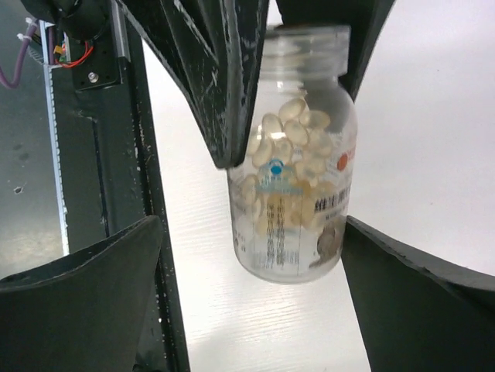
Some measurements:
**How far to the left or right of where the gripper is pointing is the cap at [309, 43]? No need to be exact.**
2 cm right

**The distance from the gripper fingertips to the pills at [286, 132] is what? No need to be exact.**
6 cm

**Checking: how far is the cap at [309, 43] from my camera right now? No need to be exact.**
9 cm

